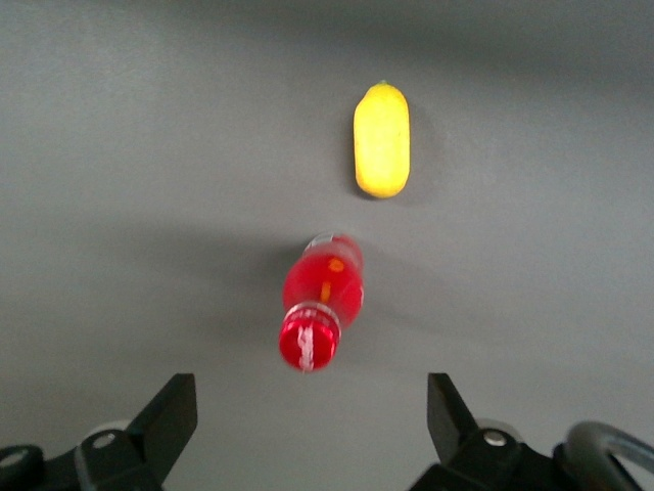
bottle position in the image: [322, 299]
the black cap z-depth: Can't see any black cap
